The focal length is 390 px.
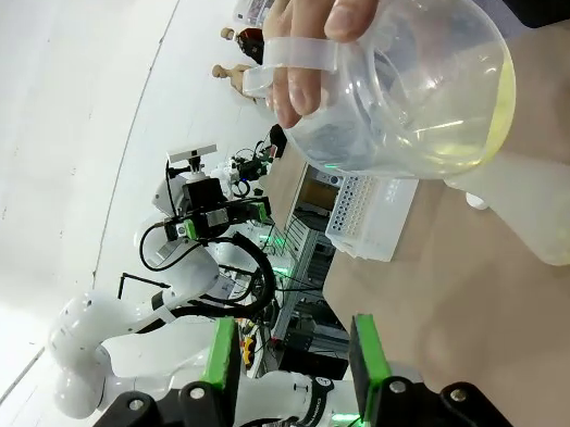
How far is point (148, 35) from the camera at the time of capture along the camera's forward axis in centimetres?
400.5

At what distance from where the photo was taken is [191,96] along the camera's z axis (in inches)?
166.74

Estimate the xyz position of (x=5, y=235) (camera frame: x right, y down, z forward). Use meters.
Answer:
(-3.314, 0.214, 3.866)

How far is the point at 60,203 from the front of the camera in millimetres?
4006

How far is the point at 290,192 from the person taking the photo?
183.1cm

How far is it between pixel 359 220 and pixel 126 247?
3.938 meters

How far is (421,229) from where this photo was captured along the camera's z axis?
63.9cm

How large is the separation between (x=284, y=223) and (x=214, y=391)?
1.674 metres

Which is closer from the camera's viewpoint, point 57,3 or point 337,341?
point 337,341

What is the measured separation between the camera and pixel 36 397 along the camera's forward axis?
7.819 ft

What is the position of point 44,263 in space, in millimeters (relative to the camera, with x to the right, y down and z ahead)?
(-2832, 556, 4015)

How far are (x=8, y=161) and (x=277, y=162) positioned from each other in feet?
11.218

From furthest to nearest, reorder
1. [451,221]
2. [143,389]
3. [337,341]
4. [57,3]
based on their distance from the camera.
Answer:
[57,3] → [337,341] → [143,389] → [451,221]

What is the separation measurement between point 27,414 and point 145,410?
3.103 meters

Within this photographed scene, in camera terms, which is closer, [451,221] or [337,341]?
[451,221]

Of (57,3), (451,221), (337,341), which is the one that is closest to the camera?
(451,221)

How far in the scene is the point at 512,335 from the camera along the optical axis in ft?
1.214

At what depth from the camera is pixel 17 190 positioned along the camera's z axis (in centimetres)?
385.1

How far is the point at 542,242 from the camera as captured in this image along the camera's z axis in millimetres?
315

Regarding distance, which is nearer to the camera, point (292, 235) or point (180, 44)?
point (292, 235)

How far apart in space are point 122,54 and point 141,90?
1.646 feet

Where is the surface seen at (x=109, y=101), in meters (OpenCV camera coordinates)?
(-1.955, -1.275, 4.005)

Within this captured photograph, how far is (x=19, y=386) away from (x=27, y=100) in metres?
3.132
